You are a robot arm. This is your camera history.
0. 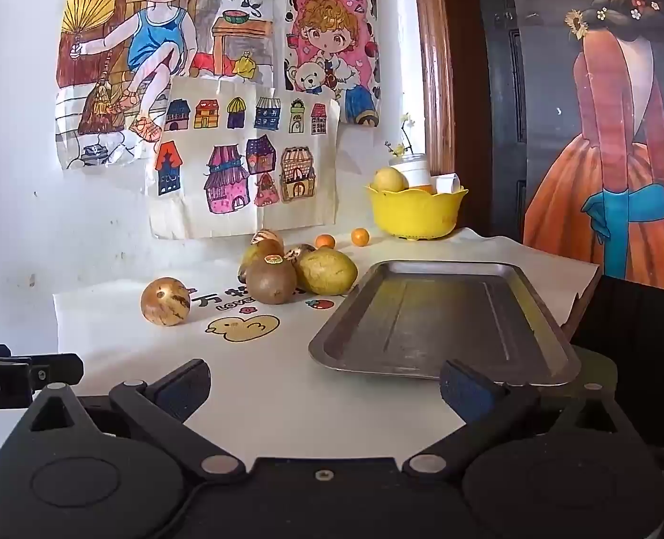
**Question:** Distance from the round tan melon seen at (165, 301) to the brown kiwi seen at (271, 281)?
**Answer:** ~114 mm.

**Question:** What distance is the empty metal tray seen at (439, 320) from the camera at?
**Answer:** ~333 mm.

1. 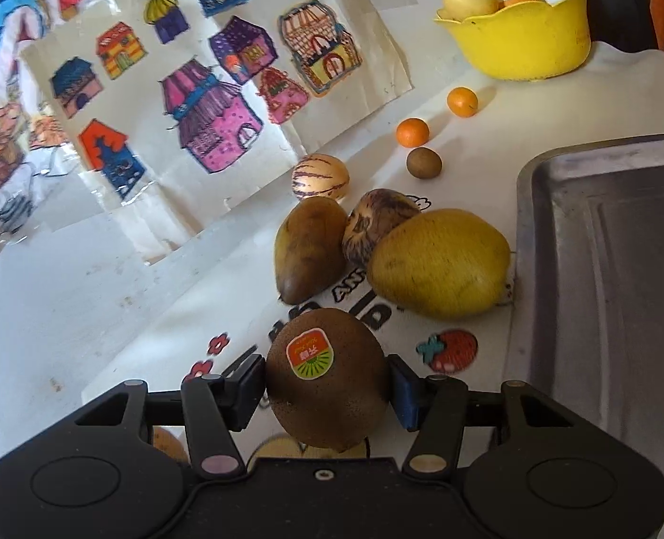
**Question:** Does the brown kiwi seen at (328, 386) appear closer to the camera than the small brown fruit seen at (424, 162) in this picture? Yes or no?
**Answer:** Yes.

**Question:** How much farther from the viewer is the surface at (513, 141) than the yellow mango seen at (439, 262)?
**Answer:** ~114 mm.

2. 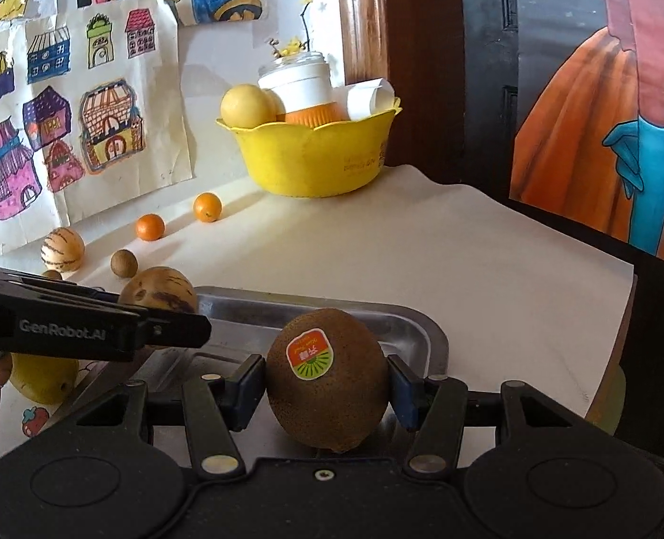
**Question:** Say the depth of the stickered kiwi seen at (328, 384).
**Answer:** ~114 mm.

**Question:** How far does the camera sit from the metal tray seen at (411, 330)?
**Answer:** ~198 mm.

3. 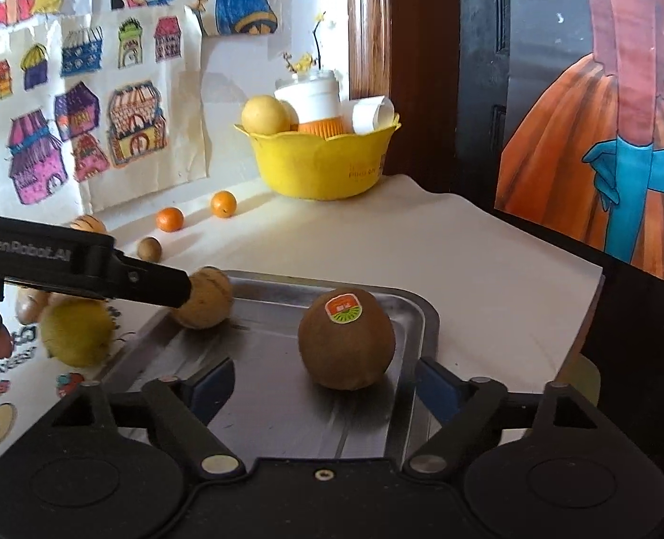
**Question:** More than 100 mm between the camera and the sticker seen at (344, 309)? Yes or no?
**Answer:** Yes.

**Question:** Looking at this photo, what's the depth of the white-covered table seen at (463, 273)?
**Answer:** ~314 mm.

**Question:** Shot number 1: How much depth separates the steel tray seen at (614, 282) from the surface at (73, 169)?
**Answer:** ~122 mm.

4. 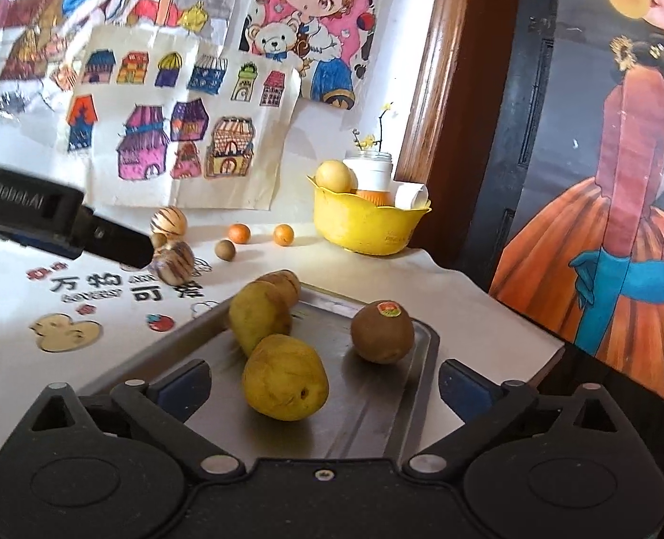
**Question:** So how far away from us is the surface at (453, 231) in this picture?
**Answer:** ~776 mm.

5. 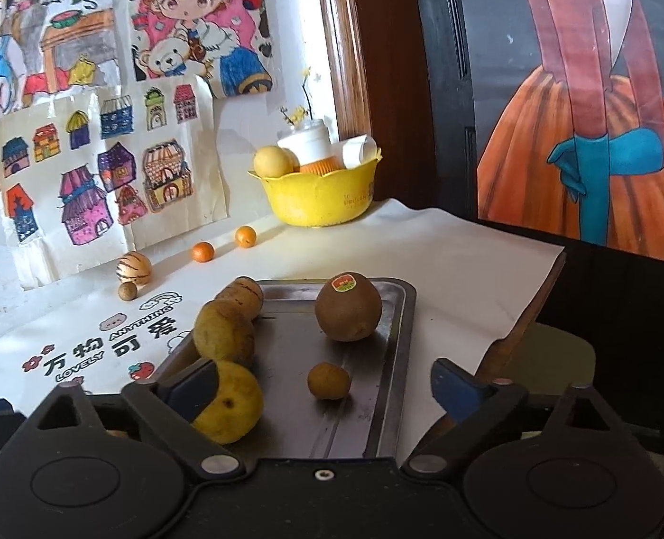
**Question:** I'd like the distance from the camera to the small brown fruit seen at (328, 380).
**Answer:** ~229 mm.

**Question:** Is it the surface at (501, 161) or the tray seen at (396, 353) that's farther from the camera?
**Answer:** The surface at (501, 161).

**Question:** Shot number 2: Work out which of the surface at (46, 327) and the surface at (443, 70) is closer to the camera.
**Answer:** The surface at (46, 327).

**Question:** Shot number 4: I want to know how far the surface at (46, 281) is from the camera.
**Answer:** ~292 mm.

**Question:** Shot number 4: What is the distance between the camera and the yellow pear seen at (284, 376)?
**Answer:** ~203 mm.

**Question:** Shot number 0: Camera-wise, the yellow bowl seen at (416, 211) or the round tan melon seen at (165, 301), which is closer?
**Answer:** The round tan melon.

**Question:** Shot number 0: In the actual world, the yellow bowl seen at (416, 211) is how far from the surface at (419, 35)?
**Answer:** ~461 mm.

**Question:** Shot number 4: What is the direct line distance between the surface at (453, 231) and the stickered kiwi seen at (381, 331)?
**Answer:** ~559 mm.

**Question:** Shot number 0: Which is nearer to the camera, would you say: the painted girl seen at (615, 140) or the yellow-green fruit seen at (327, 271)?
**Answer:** The yellow-green fruit.

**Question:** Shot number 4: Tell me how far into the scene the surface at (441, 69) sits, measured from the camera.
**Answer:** ~560 mm.

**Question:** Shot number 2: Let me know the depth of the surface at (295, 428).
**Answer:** ~119 mm.

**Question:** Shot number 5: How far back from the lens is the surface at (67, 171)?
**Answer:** ~387 mm.

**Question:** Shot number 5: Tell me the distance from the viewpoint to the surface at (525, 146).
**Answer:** ~611 mm.

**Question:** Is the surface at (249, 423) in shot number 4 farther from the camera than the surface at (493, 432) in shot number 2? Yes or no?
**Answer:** Yes.

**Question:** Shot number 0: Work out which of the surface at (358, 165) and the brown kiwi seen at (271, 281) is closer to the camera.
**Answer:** The brown kiwi seen at (271, 281).

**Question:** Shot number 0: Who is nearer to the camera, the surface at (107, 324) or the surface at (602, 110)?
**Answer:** The surface at (107, 324).

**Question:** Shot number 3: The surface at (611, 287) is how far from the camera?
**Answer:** ~532 mm.

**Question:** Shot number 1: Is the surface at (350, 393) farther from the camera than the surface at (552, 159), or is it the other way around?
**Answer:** The surface at (552, 159).

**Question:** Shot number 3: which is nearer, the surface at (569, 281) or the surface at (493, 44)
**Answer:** The surface at (569, 281).

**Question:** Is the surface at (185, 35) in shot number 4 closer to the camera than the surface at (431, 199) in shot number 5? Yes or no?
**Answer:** Yes.

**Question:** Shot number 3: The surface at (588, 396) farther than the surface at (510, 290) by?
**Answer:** ~169 mm.

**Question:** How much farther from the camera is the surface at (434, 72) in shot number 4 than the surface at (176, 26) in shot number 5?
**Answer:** 135 mm.

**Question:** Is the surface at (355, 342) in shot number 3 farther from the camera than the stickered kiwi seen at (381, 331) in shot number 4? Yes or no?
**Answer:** No.

